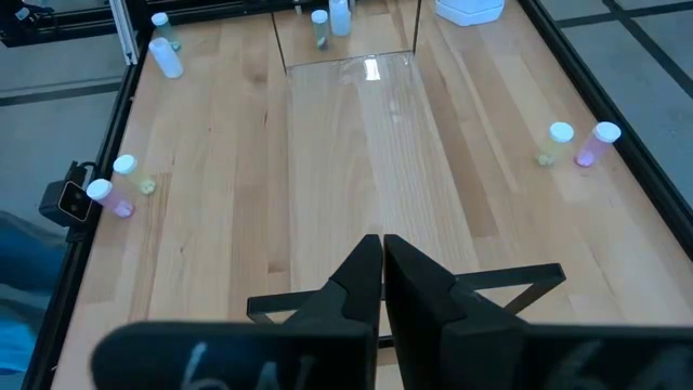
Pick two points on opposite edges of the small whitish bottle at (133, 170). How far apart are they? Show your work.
Real size ≈ 6.6 cm
Endpoints: (117, 158), (155, 188)
Size in pixels = √((155 − 117)² + (188 − 158)²) = 48 px
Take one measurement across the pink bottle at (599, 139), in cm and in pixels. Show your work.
Real size ≈ 6.1 cm
Endpoints: (578, 163), (613, 124)
Size in pixels = √((613 − 578)² + (163 − 124)²) = 52 px
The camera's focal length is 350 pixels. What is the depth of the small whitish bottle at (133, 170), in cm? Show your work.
Depth = focal length × real size / size in pixels = 350 × 6.6 / 48 = 48.1 cm
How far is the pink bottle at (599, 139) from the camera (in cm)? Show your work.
Depth = focal length × real size / size in pixels = 350 × 6.1 / 52 = 41.1 cm
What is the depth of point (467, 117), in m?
0.52
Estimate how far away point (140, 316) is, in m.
0.40
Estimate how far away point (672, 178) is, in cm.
135.7
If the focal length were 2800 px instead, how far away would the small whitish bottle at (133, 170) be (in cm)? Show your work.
Depth = focal length × real size / size in pixels = 2800 × 6.6 / 48 = 385.0 cm
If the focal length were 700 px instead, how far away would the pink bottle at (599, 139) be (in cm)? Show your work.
Depth = focal length × real size / size in pixels = 700 × 6.1 / 52 = 82.1 cm
